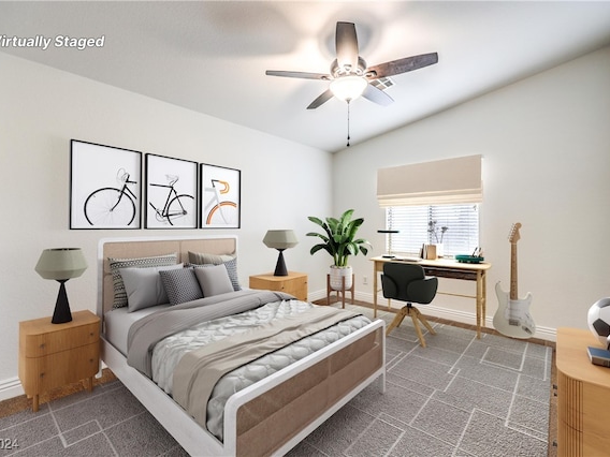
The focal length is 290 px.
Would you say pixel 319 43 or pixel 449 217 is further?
pixel 449 217

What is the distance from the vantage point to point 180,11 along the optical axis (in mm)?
1975

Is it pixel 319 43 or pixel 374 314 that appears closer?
pixel 319 43

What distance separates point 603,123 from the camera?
3.03m

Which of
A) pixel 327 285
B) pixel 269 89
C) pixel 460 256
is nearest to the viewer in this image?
pixel 269 89

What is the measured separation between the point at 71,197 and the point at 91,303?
3.10 feet

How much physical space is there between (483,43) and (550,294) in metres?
2.78

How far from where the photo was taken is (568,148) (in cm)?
322

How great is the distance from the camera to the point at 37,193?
2.32 metres

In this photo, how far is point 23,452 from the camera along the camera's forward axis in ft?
5.46

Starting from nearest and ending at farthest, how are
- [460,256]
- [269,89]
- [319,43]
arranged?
[319,43] → [269,89] → [460,256]

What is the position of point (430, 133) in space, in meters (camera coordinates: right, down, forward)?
(1.77, -1.35, 4.18)

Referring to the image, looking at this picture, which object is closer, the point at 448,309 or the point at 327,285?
the point at 448,309

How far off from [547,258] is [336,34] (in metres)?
3.36

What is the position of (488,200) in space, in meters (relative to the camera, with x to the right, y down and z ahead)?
(2.34, -0.36, 3.78)

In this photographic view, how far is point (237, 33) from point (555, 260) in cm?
396

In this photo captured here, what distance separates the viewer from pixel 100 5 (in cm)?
187

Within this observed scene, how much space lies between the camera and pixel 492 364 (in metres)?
2.79

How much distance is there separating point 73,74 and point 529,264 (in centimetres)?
504

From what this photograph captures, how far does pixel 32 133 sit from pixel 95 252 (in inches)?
41.6

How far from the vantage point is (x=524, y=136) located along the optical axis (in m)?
3.48

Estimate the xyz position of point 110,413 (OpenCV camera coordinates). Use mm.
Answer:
(-1355, 1288, 2019)

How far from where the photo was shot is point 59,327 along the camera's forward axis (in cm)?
210
